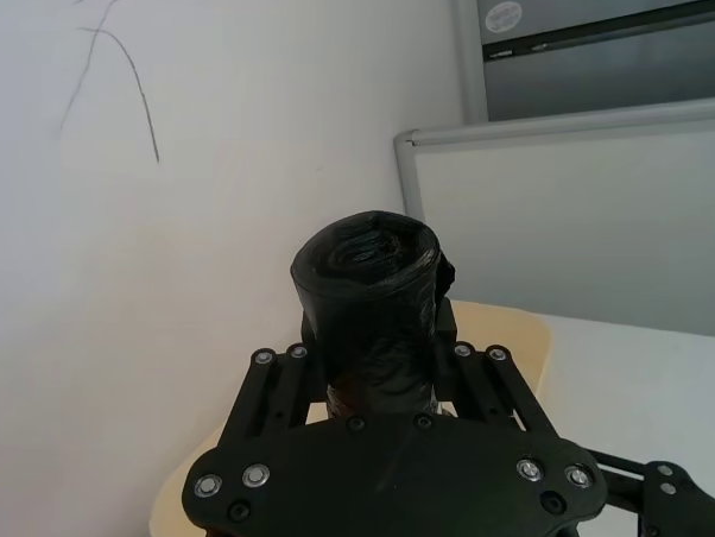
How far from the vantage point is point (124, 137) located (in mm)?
400

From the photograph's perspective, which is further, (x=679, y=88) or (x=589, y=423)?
(x=679, y=88)

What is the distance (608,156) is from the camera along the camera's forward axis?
0.62 m

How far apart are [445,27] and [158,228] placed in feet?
2.33

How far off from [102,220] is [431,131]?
50.3cm

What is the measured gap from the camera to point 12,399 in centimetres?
34.0

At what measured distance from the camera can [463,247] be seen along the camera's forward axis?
0.79 metres

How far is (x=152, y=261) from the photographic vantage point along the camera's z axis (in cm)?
43.6

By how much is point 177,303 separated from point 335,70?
37.0cm

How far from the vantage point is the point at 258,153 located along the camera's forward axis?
1.737 feet

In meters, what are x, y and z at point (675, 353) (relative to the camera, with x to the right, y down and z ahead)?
(0.391, 0.105, 0.565)

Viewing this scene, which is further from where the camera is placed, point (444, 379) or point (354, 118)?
point (354, 118)

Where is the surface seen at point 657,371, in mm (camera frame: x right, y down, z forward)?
(356, 122, 544)

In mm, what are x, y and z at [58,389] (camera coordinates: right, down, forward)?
(-236, 95, 369)

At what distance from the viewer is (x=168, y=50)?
42.4cm

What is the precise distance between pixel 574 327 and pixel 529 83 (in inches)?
18.89

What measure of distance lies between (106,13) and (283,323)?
1.210 feet

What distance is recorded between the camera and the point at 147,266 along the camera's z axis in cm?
43.2

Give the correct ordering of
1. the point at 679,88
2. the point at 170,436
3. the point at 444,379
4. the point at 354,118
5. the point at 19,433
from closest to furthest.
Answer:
1. the point at 444,379
2. the point at 19,433
3. the point at 170,436
4. the point at 354,118
5. the point at 679,88

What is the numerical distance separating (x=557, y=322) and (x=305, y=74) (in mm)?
480

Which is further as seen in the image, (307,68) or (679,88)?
(679,88)

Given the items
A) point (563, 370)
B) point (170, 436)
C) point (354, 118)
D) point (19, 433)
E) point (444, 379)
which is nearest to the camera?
point (444, 379)

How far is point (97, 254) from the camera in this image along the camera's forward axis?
0.39m
